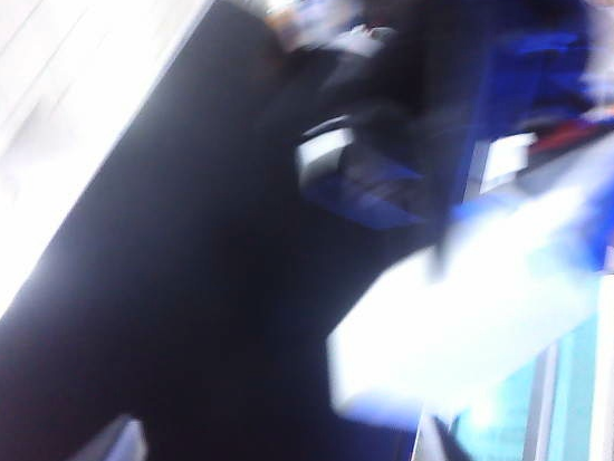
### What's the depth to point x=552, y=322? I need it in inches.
5.7 inches

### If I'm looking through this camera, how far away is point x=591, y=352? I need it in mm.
405 millimetres

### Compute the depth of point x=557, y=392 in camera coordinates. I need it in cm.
39.6 centimetres

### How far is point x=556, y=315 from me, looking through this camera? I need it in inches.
5.6 inches

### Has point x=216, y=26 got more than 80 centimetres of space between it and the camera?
no

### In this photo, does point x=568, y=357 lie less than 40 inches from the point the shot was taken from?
yes

